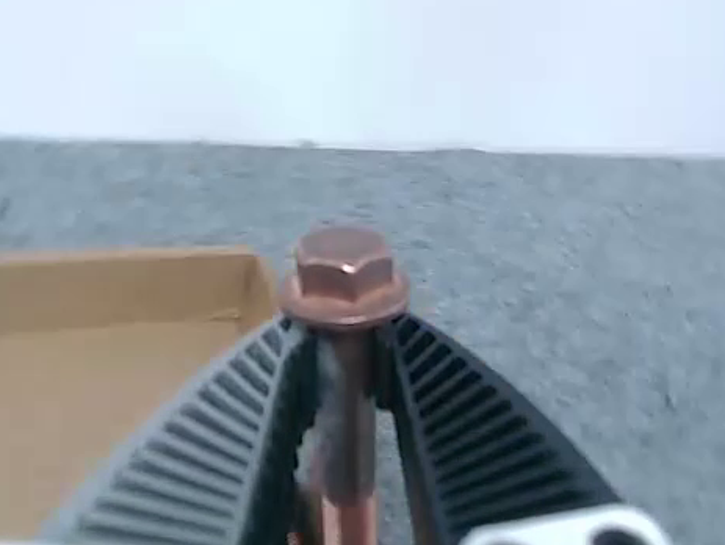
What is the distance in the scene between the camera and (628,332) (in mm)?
400

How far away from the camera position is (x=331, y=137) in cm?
46.0

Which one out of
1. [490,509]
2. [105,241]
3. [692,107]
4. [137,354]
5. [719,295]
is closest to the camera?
[490,509]

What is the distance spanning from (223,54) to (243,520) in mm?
353

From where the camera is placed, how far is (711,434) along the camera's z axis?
35.5cm

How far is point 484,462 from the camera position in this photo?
0.299ft

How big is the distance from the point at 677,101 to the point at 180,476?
55.7 cm

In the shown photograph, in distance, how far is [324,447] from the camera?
12.6cm

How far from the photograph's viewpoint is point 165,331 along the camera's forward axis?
31.6cm

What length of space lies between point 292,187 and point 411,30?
0.396 ft

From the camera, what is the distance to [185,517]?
0.084m

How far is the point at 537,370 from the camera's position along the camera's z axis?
358 mm

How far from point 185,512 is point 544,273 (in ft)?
1.189

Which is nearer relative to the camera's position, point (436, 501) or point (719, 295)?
point (436, 501)

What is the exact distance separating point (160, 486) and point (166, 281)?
22.7 cm

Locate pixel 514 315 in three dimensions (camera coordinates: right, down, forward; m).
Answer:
(0.083, 0.024, 0.385)

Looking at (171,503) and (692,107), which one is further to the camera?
(692,107)

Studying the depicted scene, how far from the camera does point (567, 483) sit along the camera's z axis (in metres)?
0.086

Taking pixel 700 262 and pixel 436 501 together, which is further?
pixel 700 262

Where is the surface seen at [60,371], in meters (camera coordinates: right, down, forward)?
(-0.118, 0.039, 0.289)

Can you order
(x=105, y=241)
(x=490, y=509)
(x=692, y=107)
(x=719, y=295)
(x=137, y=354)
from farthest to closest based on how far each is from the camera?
(x=692, y=107), (x=719, y=295), (x=105, y=241), (x=137, y=354), (x=490, y=509)

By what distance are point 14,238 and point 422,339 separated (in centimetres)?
28.1

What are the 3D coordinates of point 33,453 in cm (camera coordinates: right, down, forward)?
(-11.6, 6.4, 26.3)
